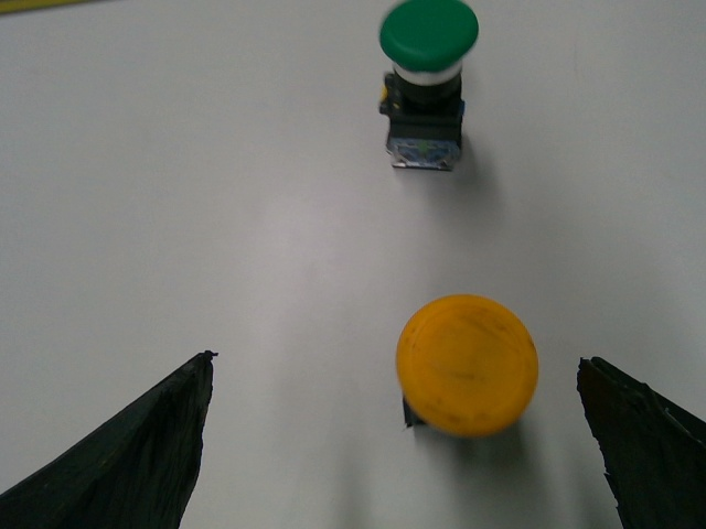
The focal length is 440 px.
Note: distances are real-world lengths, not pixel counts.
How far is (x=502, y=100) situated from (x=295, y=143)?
12.0 cm

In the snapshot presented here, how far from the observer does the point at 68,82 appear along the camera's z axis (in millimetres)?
293

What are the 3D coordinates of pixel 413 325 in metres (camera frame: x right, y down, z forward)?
(0.017, 0.016, 0.127)

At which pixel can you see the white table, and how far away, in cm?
(167, 198), 24.5 cm

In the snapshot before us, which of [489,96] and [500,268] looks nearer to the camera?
[500,268]

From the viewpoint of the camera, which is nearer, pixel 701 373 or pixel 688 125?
pixel 701 373

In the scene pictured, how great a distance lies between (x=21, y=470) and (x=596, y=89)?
0.346 metres

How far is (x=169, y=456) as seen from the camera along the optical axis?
3.17 inches

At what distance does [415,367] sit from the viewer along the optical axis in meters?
0.120

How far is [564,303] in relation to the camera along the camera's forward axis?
19.8 centimetres

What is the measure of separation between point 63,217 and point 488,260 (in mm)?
235

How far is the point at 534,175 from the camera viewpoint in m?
0.225

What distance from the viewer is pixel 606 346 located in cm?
18.9

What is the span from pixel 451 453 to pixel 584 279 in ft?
0.326

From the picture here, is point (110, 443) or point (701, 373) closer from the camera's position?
point (110, 443)

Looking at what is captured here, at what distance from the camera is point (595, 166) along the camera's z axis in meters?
0.224

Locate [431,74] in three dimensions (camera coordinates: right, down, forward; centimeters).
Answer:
(3.1, -7.8, 17.3)

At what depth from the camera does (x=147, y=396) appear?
8.1 cm
